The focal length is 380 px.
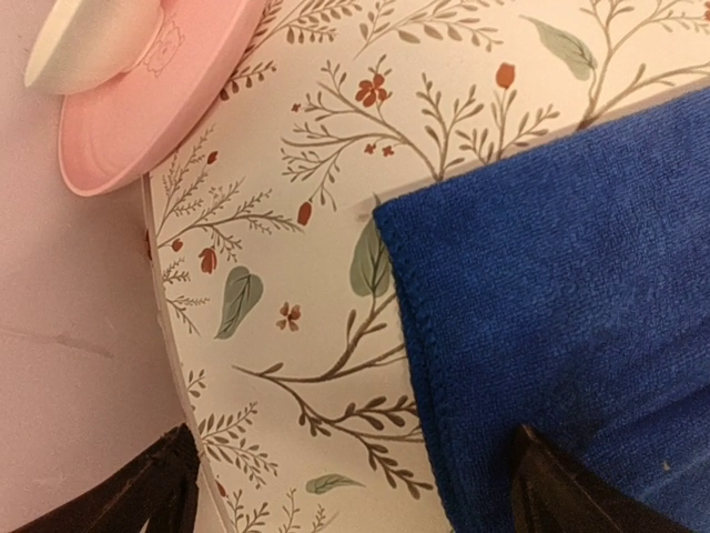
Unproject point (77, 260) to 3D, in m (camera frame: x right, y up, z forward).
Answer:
(-0.174, 0.001, 0.196)

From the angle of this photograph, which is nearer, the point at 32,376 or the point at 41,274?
the point at 32,376

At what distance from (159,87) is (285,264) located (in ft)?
0.469

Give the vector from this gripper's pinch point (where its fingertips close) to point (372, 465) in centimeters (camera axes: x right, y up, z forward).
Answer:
(0.6, -1.7, 2.2)

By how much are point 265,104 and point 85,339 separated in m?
0.170

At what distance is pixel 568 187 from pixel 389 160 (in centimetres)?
5.8

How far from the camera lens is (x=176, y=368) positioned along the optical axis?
0.573ft

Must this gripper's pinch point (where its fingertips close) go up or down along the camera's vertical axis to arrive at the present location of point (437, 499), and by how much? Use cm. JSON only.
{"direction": "down", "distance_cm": 2.5}

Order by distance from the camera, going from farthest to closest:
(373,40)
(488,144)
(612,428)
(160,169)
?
(160,169), (373,40), (488,144), (612,428)

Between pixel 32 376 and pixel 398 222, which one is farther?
pixel 32 376

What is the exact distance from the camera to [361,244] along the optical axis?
0.125 metres

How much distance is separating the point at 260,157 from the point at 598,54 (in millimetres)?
132

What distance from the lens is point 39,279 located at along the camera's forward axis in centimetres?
17.0

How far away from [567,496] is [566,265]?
59 millimetres

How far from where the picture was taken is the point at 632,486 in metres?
0.076

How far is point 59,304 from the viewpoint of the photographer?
17.7 cm

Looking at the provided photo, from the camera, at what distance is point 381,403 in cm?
11.7

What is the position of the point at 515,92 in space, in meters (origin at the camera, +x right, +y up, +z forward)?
(0.052, 0.053, 0.104)

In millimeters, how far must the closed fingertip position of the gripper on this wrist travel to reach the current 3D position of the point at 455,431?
32

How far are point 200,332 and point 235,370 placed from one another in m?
0.026

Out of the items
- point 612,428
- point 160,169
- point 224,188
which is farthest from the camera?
point 160,169

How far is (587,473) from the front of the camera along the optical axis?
0.063 metres

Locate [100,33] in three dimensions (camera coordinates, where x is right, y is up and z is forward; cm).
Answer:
(-13.7, 12.4, 14.9)

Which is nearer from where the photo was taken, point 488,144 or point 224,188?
point 488,144

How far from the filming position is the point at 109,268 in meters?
0.217

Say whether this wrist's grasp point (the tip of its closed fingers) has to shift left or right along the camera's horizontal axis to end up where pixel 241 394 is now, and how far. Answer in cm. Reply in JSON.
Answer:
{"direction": "left", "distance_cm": 4.5}

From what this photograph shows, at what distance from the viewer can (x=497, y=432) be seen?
3.80 inches
